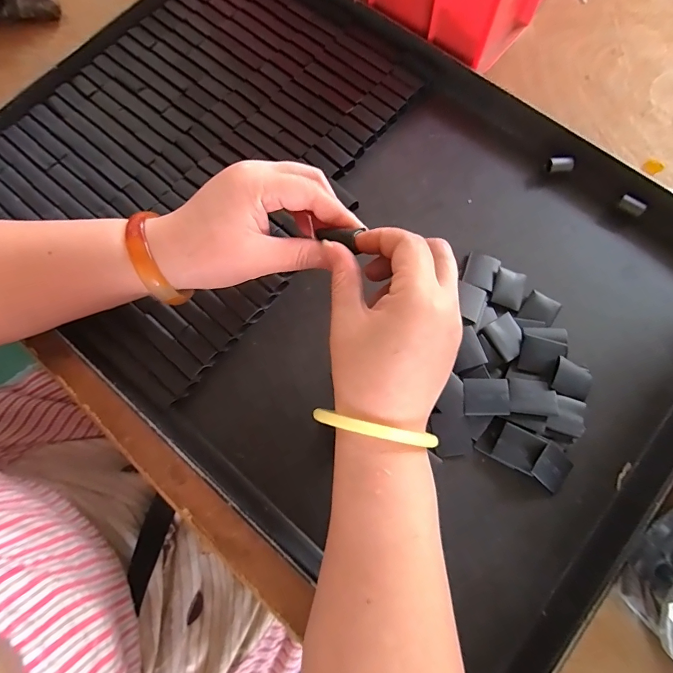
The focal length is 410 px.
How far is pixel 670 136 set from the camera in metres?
0.372

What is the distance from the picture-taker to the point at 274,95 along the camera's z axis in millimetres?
371

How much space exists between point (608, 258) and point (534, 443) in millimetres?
172

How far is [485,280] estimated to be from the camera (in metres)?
0.327

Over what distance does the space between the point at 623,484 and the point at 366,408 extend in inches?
8.46

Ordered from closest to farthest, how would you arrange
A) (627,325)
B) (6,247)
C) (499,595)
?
(6,247) < (499,595) < (627,325)

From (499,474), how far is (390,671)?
148mm

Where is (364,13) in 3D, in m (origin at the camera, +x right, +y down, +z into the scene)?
(0.026, -0.306, 0.389)

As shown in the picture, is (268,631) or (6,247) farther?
(268,631)

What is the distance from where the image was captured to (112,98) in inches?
14.74

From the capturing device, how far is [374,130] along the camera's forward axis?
1.181 feet

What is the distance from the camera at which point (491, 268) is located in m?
0.331

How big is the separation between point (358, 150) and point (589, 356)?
0.253m

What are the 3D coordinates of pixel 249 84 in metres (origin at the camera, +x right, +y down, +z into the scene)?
(-0.080, -0.230, 0.374)

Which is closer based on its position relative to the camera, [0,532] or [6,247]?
[0,532]

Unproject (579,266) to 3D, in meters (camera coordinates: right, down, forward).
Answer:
(0.197, -0.057, 0.334)

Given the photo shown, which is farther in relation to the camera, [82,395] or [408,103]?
[408,103]

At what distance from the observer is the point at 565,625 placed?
25.5cm

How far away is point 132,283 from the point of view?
256 millimetres

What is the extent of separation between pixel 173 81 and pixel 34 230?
0.207 m

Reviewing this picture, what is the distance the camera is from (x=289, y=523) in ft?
0.936

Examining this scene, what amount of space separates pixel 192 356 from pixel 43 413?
0.640ft

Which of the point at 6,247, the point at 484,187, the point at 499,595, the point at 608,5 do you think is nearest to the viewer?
the point at 6,247
